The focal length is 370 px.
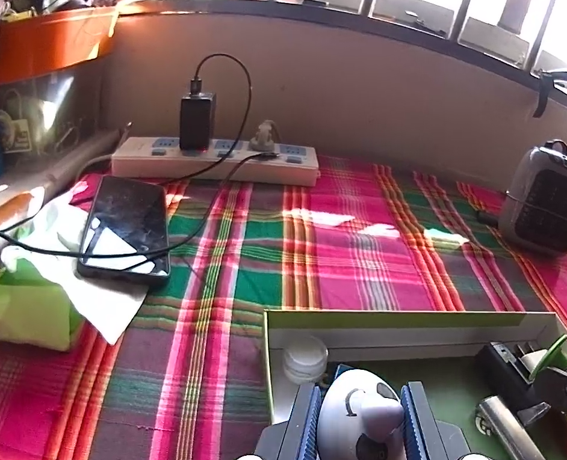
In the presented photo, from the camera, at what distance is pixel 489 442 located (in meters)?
0.177

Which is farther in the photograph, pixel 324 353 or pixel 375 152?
pixel 375 152

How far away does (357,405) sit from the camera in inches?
3.92

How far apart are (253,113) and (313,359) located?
1.443ft

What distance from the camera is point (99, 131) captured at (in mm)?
566

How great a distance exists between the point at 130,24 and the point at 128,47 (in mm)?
39

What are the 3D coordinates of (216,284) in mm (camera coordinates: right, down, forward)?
(-52, 40, 278)

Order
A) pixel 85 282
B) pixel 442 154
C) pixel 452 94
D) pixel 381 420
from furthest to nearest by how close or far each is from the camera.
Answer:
pixel 442 154
pixel 452 94
pixel 85 282
pixel 381 420

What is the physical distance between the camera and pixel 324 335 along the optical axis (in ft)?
0.746

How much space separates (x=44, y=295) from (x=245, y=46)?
0.451m

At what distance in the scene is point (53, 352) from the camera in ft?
0.687

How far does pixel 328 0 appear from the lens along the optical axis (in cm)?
48.5

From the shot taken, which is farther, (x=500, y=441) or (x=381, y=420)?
(x=500, y=441)

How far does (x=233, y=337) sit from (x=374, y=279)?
0.134 meters

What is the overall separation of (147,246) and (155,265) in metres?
0.024

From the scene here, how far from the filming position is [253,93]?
1.780 ft

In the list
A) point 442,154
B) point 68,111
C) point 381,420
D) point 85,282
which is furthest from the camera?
point 442,154

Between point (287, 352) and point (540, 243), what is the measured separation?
367mm

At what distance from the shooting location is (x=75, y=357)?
0.209 metres

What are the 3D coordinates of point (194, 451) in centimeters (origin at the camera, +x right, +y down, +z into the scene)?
(-5.3, 11.3, 16.8)

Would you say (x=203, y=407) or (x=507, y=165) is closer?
(x=203, y=407)

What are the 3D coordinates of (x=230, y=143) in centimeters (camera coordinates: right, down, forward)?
(-7.0, -11.3, 47.3)

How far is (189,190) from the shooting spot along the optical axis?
1.343 ft
